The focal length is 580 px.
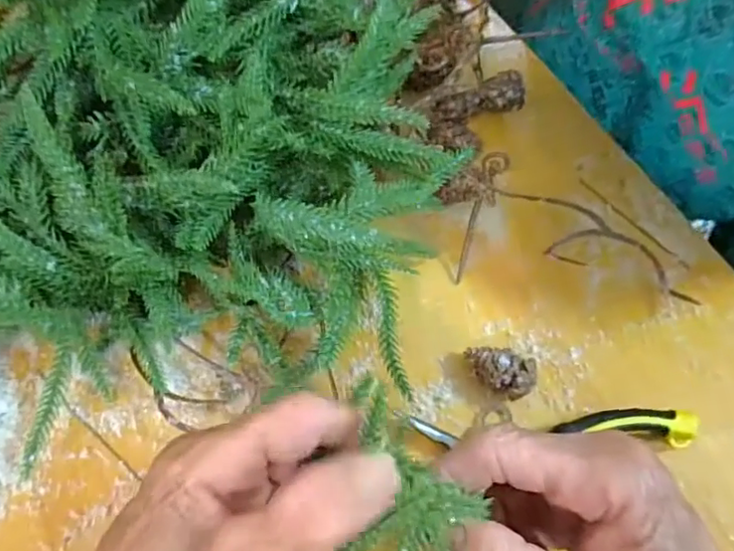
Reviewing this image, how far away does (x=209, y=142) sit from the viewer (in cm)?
27.7

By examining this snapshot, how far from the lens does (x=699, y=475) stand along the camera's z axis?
28.2cm

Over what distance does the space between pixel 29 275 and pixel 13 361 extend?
0.257 feet

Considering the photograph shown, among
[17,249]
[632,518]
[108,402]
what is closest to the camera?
[632,518]

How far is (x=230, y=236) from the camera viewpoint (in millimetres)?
278

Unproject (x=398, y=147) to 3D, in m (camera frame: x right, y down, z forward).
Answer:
(0.015, -0.062, 0.286)

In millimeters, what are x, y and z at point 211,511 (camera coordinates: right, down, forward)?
(-48, 72, 177)

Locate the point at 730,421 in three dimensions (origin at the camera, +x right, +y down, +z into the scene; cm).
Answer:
(17.9, 7.2, 29.2)

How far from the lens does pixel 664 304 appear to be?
0.318 metres

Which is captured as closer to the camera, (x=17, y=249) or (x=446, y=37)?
(x=17, y=249)

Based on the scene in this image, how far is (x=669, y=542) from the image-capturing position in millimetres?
179

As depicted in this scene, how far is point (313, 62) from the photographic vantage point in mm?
283

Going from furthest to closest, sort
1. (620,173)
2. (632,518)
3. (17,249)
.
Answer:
(620,173)
(17,249)
(632,518)

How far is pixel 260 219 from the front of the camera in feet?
0.925

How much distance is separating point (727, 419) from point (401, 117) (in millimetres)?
218

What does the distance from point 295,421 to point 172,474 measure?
0.042 metres

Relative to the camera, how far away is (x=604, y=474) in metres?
0.186

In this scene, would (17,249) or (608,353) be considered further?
(608,353)

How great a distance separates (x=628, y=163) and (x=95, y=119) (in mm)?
298

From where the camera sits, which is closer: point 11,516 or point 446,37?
point 11,516

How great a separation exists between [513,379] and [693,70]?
0.154 meters

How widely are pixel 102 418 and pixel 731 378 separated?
0.321m

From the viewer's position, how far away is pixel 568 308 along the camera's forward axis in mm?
318
